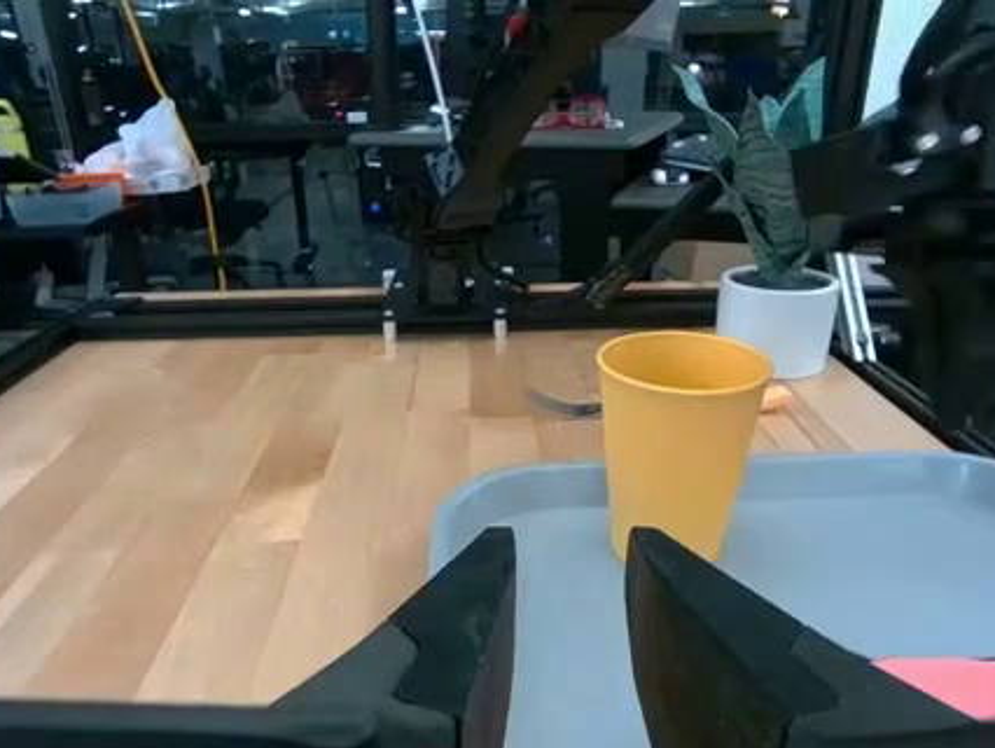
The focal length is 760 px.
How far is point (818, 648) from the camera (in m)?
0.070
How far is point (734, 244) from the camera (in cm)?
114.4
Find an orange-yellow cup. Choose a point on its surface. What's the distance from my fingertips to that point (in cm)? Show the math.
Where the fingertips would meet: pixel (569, 560), depth ~ 11.0 cm
Orange-yellow cup: pixel (708, 417), depth ~ 34.0 cm
Forward = object depth - fingertip depth = 34.0 - 11.0 = 23.0 cm
Right of the fingertips ~ 8.4 cm
Down from the fingertips ~ -2.4 cm
Total distance = sqrt(forward**2 + right**2 + down**2) = sqrt(23.0**2 + 8.4**2 + (-2.4)**2) = 24.6 cm
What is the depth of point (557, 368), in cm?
69.5
